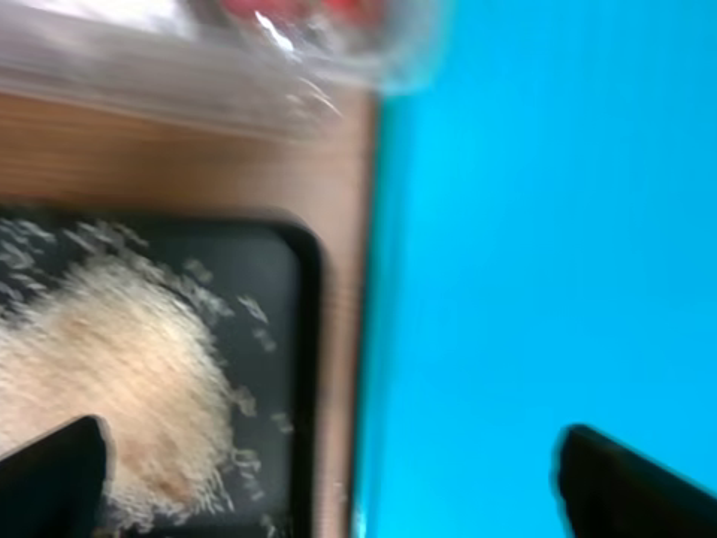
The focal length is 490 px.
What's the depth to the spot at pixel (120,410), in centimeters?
approx. 22 cm
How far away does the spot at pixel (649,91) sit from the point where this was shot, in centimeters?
approx. 27 cm
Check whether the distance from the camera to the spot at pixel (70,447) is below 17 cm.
yep
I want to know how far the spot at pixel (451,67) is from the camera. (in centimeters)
approx. 24 cm
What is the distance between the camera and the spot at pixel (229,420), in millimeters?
approx. 234 mm
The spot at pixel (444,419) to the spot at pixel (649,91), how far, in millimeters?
approx. 208 mm
